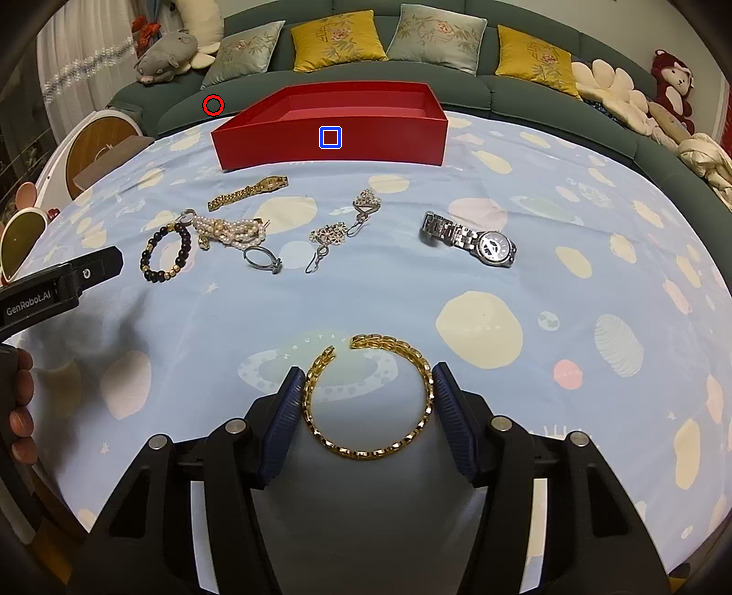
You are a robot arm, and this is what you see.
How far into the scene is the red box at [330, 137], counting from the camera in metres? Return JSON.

{"estimate_m": 0.229}

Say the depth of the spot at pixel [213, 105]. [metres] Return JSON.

{"estimate_m": 0.810}

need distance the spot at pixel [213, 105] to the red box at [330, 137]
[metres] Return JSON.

{"estimate_m": 1.028}

